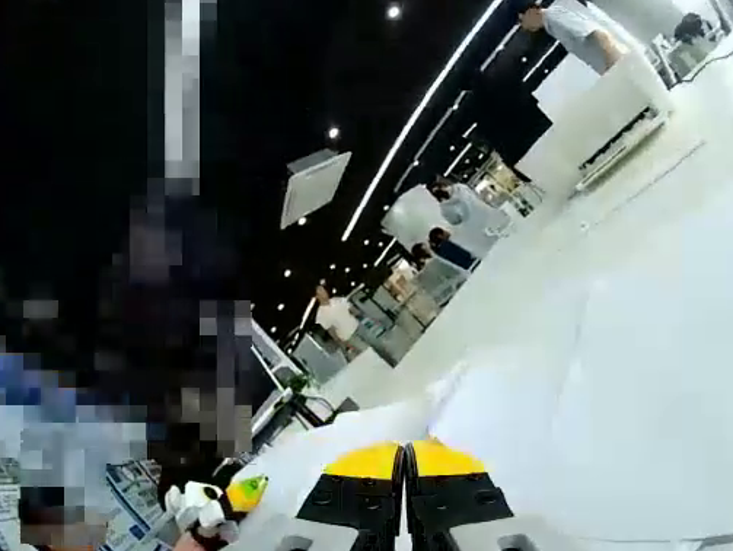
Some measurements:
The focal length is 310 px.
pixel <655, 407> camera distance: 80 mm
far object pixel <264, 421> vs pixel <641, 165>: Pixel <264, 421>
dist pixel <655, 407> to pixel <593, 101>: 628 mm
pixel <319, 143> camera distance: 3315 mm
